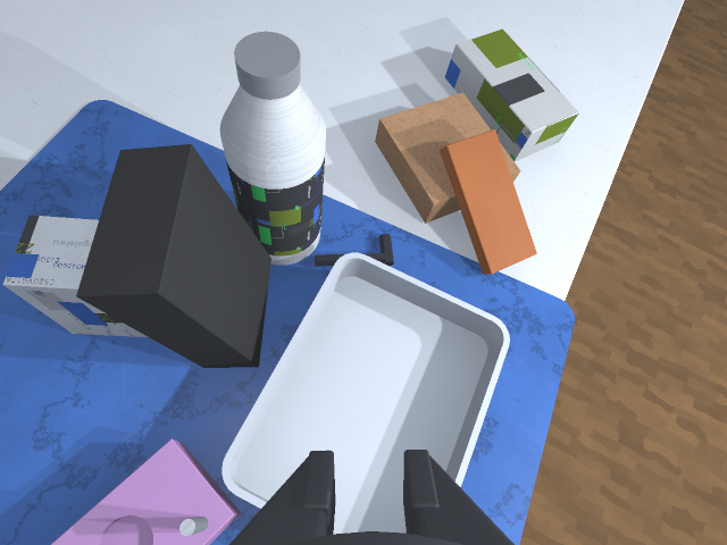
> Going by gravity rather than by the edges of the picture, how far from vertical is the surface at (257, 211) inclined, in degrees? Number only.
0
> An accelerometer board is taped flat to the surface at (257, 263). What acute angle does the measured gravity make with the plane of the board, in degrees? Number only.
15
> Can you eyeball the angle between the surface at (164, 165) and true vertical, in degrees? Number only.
75
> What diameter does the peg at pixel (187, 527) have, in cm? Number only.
0.7
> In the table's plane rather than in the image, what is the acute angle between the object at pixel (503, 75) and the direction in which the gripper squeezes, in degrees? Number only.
61
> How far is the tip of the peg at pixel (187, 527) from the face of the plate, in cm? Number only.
3.2
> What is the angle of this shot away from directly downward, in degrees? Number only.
26
